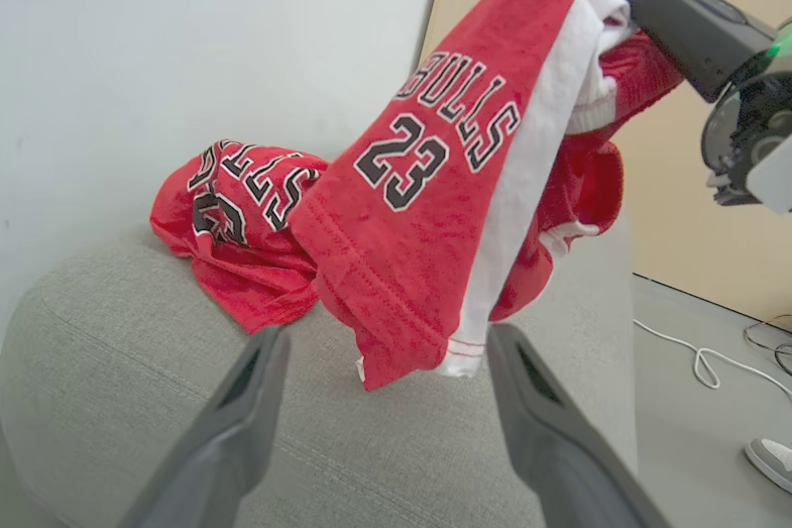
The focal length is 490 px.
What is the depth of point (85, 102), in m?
0.623
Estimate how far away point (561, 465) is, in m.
0.069
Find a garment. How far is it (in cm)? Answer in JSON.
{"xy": [226, 204], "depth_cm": 40.7}
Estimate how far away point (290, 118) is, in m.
1.055
